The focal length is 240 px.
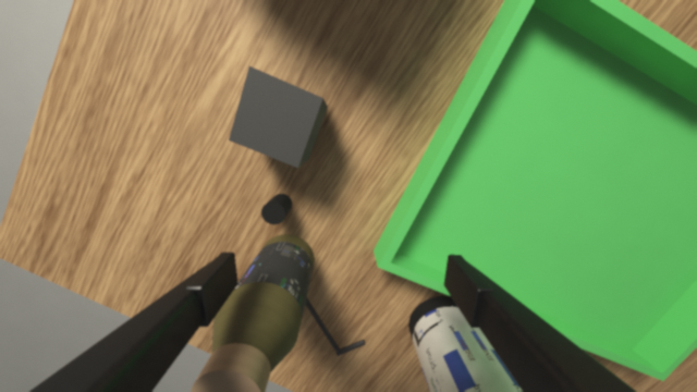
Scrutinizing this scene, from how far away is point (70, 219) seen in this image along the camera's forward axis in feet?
0.659

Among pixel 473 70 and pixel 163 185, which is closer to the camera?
pixel 473 70

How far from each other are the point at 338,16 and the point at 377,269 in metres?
0.204

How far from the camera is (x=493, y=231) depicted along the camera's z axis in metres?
0.209

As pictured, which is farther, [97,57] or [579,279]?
[579,279]

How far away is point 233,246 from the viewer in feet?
0.690

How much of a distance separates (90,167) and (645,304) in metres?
0.513

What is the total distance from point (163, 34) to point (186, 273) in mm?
192

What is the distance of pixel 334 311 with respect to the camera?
0.230 metres

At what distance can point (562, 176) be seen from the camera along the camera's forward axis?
7.79 inches

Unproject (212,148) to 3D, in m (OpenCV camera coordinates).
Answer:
(-0.107, -0.038, 0.189)

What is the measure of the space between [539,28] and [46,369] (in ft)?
8.038

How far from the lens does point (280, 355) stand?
124 millimetres

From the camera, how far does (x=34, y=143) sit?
0.606 feet

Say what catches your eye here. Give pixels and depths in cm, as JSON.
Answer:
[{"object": "hex key", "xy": [329, 335], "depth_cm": 23.2}, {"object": "tray", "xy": [569, 180], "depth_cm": 19.9}, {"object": "cap", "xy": [277, 209], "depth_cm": 17.6}, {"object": "block", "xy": [277, 118], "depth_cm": 14.0}, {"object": "bottle", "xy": [259, 318], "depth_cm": 12.2}]

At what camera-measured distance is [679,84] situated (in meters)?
0.174

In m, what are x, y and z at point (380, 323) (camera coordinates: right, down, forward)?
(0.032, 0.126, 0.235)

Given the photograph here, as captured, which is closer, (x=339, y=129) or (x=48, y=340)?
(x=339, y=129)
